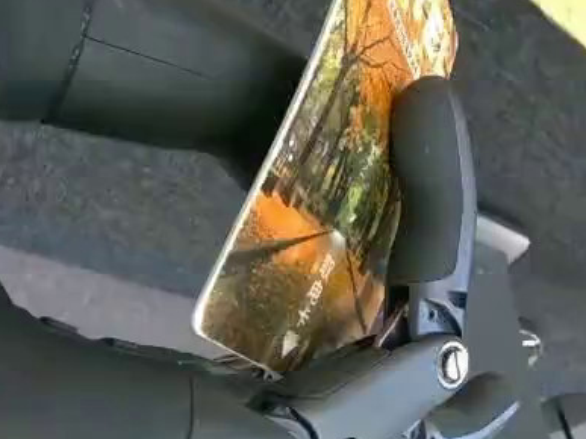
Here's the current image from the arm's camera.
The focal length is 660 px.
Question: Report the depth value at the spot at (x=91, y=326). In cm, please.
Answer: About 166.8 cm from the camera.

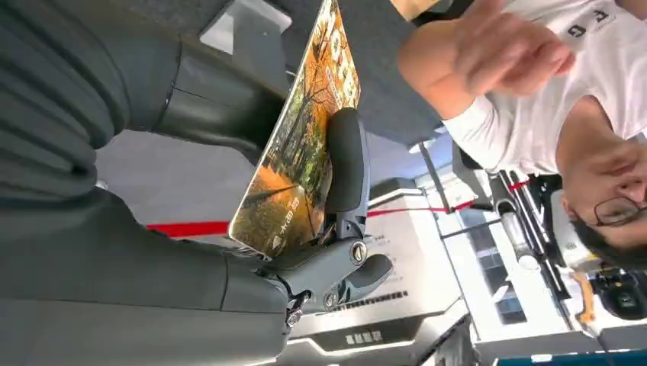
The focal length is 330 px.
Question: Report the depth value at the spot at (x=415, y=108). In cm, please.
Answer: About 306.1 cm from the camera.

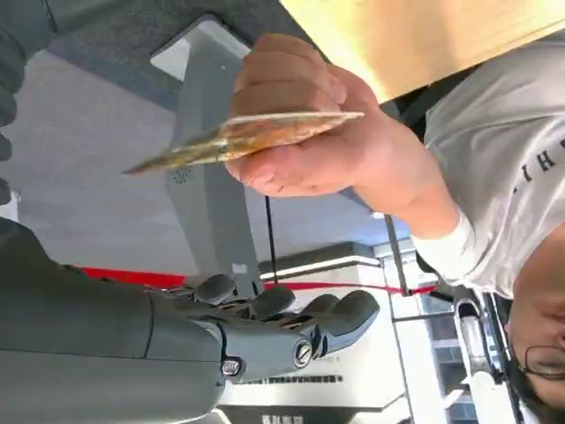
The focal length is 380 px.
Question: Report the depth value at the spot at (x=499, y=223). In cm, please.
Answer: About 68.9 cm from the camera.

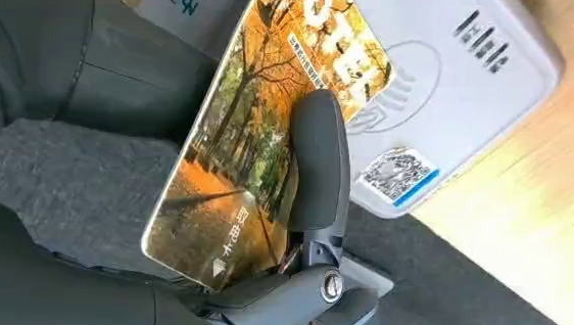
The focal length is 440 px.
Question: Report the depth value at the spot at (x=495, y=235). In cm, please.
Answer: About 23.4 cm from the camera.

